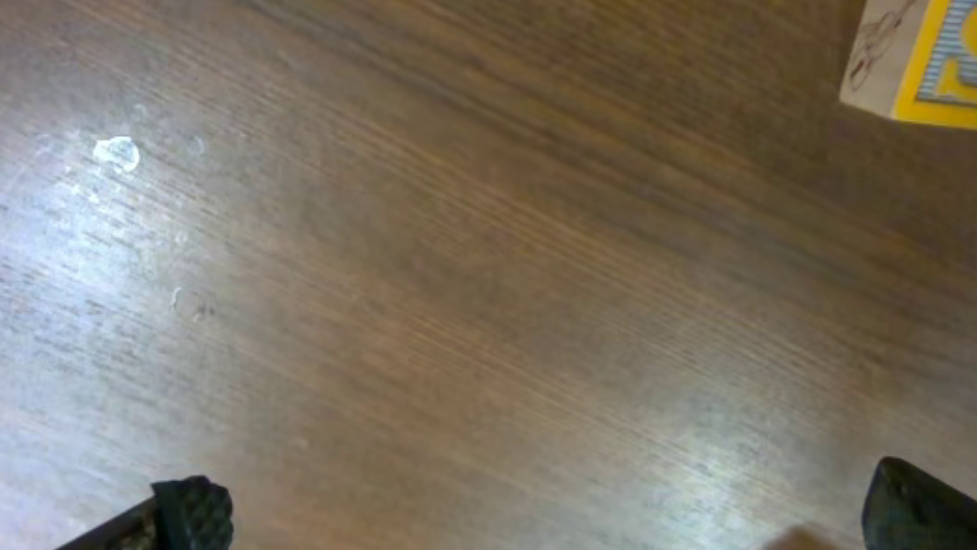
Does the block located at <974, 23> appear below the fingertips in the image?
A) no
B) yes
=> A) no
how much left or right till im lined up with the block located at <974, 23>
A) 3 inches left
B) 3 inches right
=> B) 3 inches right
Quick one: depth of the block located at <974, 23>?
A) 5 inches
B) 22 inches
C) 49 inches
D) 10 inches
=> A) 5 inches
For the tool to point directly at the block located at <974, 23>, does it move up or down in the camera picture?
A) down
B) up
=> B) up
